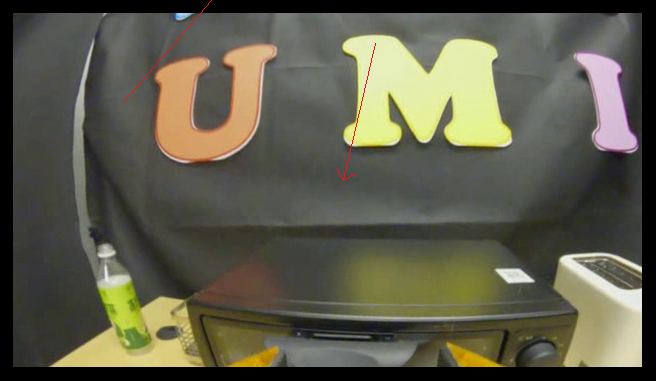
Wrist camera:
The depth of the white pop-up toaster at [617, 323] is 20.5 centimetres.
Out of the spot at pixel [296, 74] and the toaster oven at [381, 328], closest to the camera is the toaster oven at [381, 328].
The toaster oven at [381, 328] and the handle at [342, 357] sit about 3.7 centimetres from each other.
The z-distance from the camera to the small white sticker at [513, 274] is 25.6 centimetres.
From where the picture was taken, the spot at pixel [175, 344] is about 43.3 centimetres away.
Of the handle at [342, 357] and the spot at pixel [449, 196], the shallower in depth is the handle at [342, 357].
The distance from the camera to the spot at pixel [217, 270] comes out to 62.9 centimetres.
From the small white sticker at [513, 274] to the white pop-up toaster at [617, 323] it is 15.5 centimetres.
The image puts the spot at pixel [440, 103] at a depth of 61.0 centimetres.
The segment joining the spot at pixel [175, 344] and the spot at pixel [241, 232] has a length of 28.2 centimetres.
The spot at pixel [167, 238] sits 64.8 centimetres from the camera.
